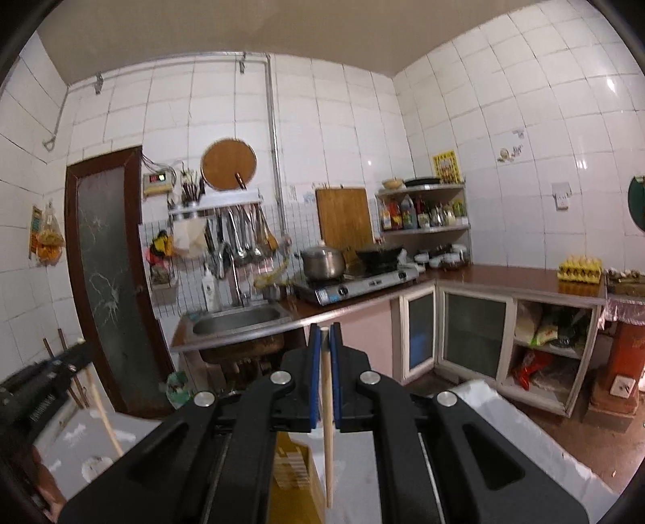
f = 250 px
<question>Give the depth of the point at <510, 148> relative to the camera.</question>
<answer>125.8 cm or so.</answer>
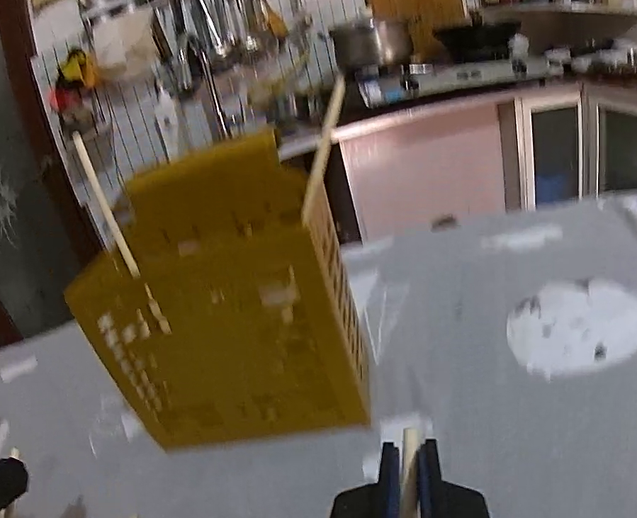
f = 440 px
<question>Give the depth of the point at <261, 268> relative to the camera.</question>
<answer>20.7 cm or so.</answer>
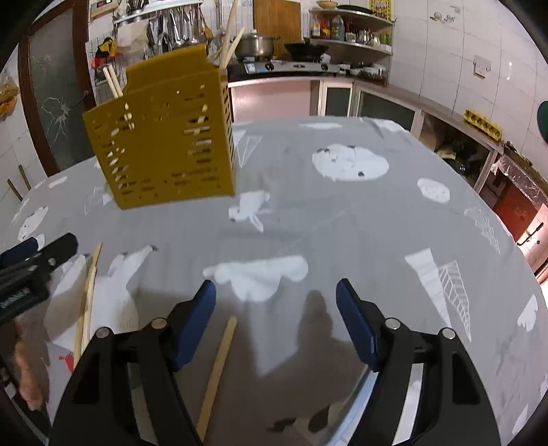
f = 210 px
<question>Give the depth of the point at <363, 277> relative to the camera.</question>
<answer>14.9 cm or so.</answer>
